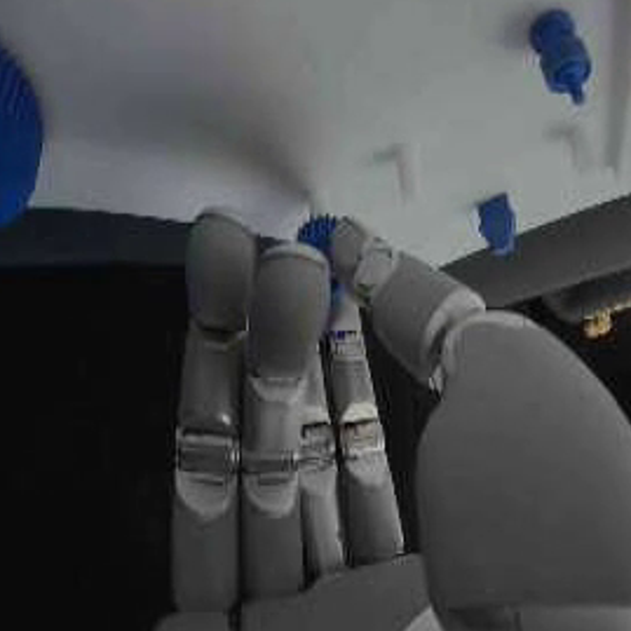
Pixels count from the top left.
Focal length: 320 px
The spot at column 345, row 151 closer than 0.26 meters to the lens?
Yes.
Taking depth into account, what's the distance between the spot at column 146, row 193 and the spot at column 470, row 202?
0.155 meters.
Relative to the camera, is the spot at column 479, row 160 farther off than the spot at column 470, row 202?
No.
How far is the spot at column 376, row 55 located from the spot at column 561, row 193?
0.144 meters.
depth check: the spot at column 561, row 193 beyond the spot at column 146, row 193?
Yes.
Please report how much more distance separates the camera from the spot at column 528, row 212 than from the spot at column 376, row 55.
0.093 meters.
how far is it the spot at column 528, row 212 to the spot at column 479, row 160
0.079 meters.
